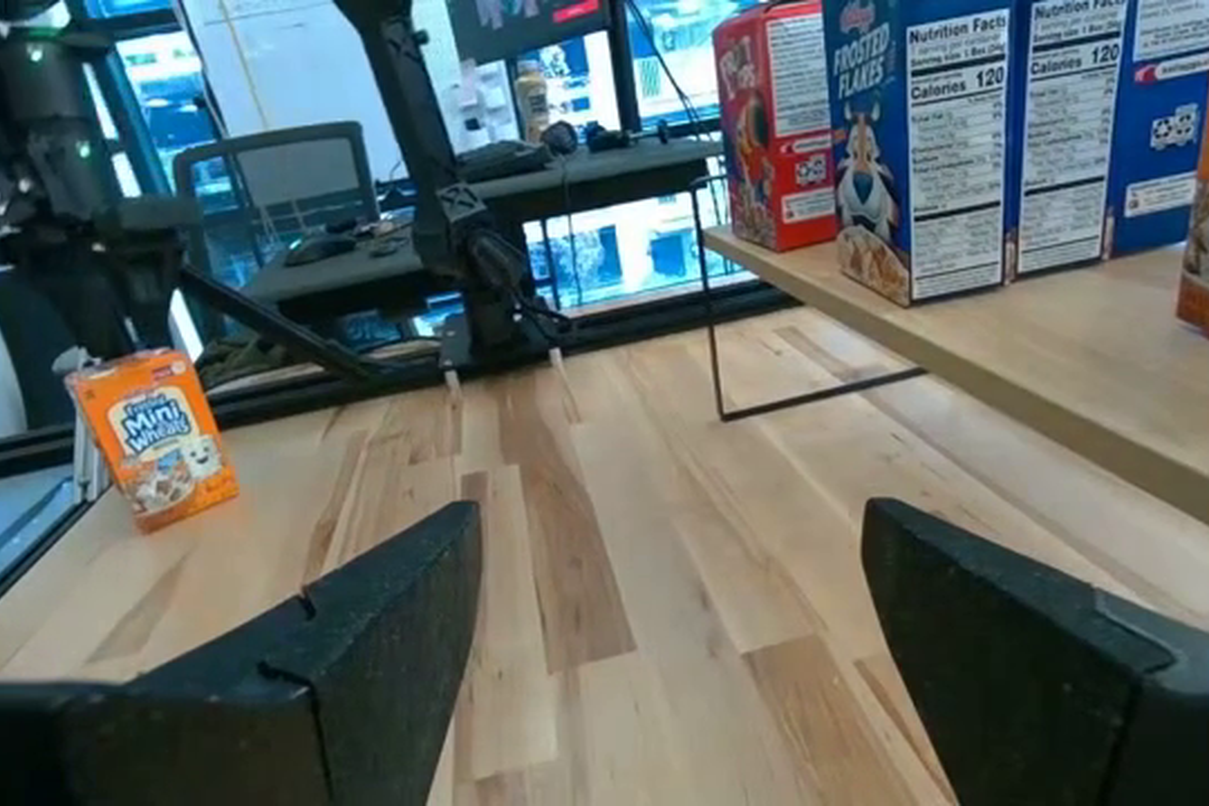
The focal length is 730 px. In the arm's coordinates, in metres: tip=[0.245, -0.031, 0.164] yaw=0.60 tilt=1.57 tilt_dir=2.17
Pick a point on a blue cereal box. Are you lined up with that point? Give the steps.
Blue cereal box: pixel (1158, 48)
Where the gripper would land if lowered straight down: below the image
Gap right in the image ≈ 0.199 m
Gap up in the image ≈ 0.199 m
Image right, in the arm's axes = (cos(yaw), sin(yaw)) = (cos(0.60), sin(0.60)) = (0.825, 0.565)
Image up, in the arm's axes = (-sin(yaw), cos(yaw)) = (-0.565, 0.825)
Move = gap right × image right + gap up × image up = 0.199 × (0.825, 0.565) + 0.199 × (-0.565, 0.825) = (0.052, 0.277) m
Goal = tip + move = (0.245, -0.031) + (0.052, 0.277) = (0.297, 0.246) m
Length of the move = √(0.052² + 0.277²) = 0.282 m
Lined up (within 0.02 m)? 0.282 ≥ 0.02, so no
